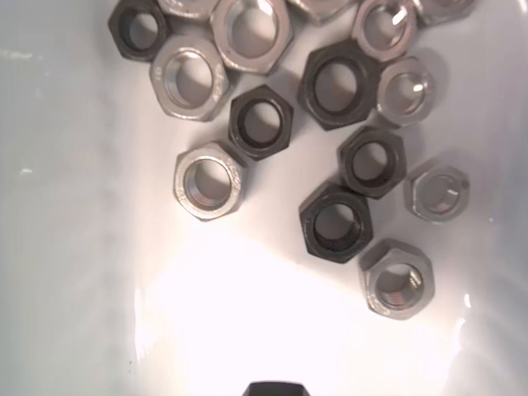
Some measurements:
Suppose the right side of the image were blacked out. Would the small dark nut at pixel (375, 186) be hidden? yes
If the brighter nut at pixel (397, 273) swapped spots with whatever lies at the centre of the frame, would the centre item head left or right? right
